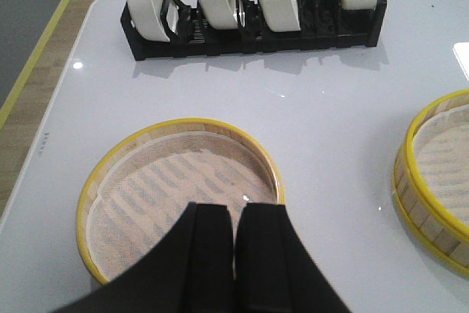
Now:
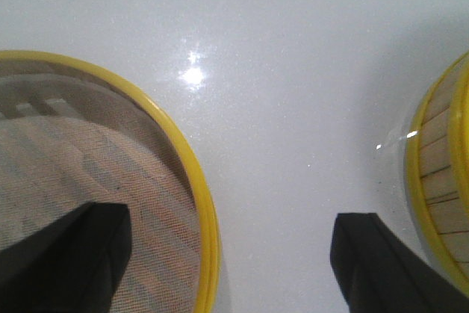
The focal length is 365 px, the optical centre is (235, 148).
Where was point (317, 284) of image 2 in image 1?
[338, 243]
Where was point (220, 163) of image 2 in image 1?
[282, 181]
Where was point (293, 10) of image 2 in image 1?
[322, 108]
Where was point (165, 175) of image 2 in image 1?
[255, 179]
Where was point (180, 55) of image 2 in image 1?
[263, 128]
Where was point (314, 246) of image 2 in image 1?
[336, 224]
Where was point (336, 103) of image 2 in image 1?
[348, 153]
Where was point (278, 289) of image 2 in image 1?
[316, 244]
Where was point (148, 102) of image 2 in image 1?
[251, 139]
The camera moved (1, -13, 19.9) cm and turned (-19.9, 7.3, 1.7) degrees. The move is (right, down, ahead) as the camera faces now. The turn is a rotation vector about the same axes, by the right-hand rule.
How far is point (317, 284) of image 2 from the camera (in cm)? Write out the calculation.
Match in image 1: (338, 243)
Lens distortion: small
With the camera's turn undone = (338, 243) rotated by (19.9, -7.3, -1.7) degrees = (288, 111)
Parallax in y = 111 - 284 = -173 px
Pixels from centre = 111 - 148 = -37 px
Depth = (focal length · move down - pixels from centre · move ahead) / parallax = (365 · (-13) - (-37) · 19.9) / (-173) = (-4745 - (-736.3)) / (-173) = -4008.7 / (-173) = 23.2 cm
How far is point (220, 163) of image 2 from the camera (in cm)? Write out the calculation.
Match in image 1: (282, 181)
Lens distortion: small
With the camera's turn undone = (282, 181) rotated by (19.9, -7.3, -1.7) degrees = (235, 51)
Parallax in y = 51 - 163 = -112 px
Pixels from centre = 51 - 148 = -97 px
Depth = (focal length · move down - pixels from centre · move ahead) / parallax = (365 · (-13) - (-97) · 19.9) / (-112) = (-4745 - (-1930.3)) / (-112) = -2814.7 / (-112) = 25.1 cm
